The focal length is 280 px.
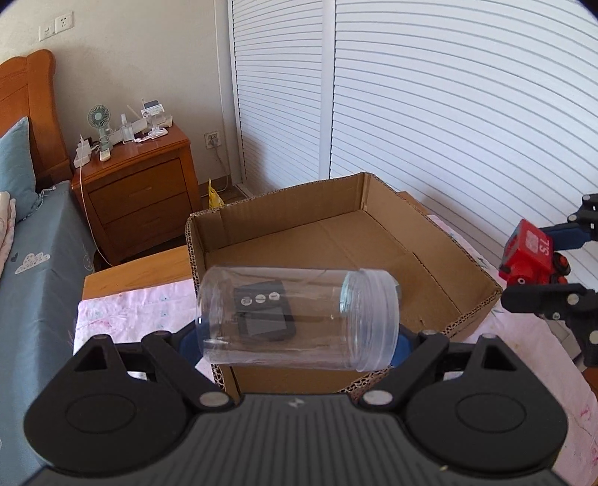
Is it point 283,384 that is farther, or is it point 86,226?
point 86,226

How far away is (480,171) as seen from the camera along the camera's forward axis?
0.403 metres

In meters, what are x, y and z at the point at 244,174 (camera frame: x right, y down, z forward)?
(-0.286, -0.426, 1.497)

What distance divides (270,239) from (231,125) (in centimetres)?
120.4

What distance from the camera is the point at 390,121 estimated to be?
534 mm

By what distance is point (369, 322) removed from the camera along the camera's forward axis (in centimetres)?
10.7

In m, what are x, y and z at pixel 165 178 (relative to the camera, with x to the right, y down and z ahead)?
(-0.490, -0.272, 0.943)

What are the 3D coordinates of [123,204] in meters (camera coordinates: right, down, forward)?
(-0.646, -0.175, 0.891)

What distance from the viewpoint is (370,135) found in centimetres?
60.4

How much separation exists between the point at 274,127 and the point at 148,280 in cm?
88.5

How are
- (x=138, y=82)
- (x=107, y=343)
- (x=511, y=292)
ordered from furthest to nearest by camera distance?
1. (x=138, y=82)
2. (x=511, y=292)
3. (x=107, y=343)

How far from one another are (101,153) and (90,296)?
2.762ft

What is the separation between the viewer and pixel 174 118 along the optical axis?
1.161 meters

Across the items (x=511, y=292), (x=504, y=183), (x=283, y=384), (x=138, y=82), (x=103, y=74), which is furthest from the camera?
(x=138, y=82)

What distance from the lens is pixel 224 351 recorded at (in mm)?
113

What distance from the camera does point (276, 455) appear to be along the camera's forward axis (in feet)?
0.133

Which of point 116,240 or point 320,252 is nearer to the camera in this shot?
point 320,252

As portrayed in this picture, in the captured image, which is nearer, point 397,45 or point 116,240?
point 397,45

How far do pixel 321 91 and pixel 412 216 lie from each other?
0.530 m

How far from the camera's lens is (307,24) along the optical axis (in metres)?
0.598

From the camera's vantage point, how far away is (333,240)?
0.362 m

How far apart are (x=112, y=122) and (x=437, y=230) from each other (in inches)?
52.66

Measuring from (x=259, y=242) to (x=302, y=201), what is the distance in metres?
0.078
